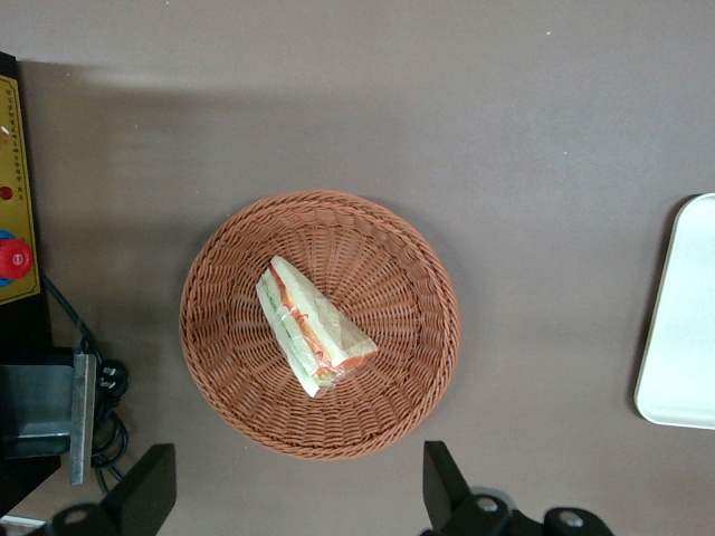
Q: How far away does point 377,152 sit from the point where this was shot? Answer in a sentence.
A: The z-distance from the camera to point 377,152 is 465 millimetres.
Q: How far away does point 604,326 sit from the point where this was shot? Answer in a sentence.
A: The z-distance from the camera to point 604,326 is 490 millimetres.
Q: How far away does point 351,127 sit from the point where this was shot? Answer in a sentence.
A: The z-distance from the camera to point 351,127 is 461 millimetres.
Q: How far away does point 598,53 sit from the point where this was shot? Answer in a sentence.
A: The z-distance from the camera to point 598,53 is 435 millimetres.
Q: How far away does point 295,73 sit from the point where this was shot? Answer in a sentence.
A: The z-distance from the camera to point 295,73 is 454 millimetres.
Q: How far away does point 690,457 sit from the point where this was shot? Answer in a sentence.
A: The z-distance from the camera to point 690,457 is 515 millimetres.
